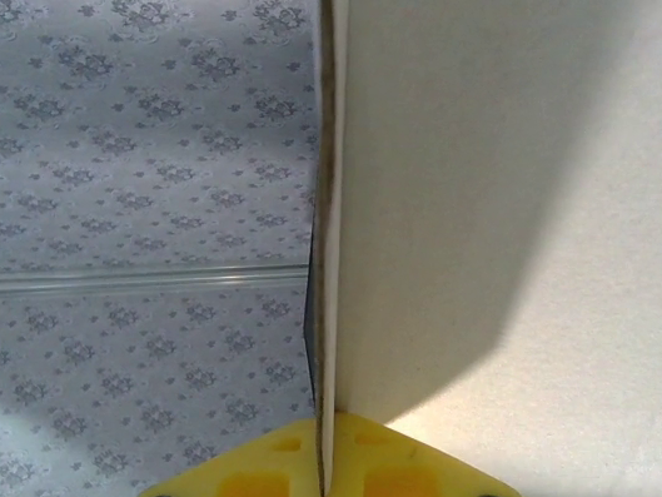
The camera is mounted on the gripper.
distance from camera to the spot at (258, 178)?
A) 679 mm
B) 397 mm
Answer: A)
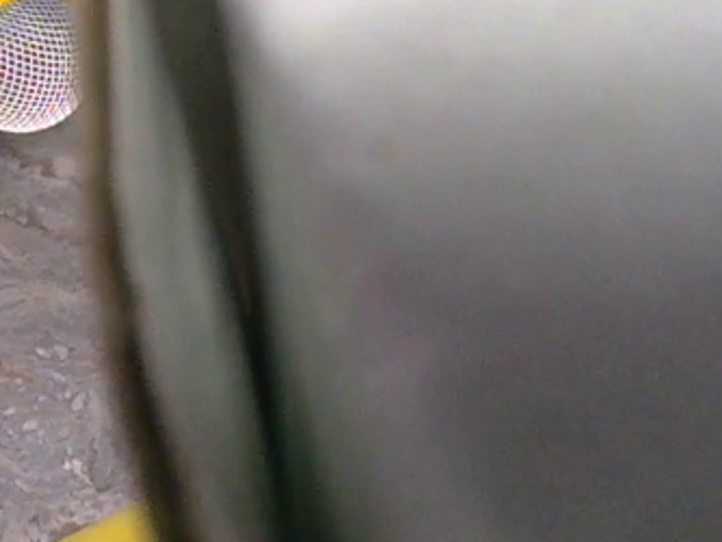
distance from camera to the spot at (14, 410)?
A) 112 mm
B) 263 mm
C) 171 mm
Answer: B)
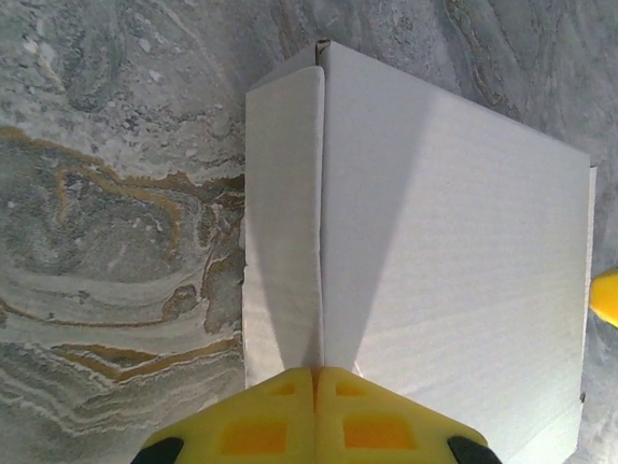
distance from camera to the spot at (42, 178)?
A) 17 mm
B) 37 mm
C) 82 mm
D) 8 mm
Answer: C)
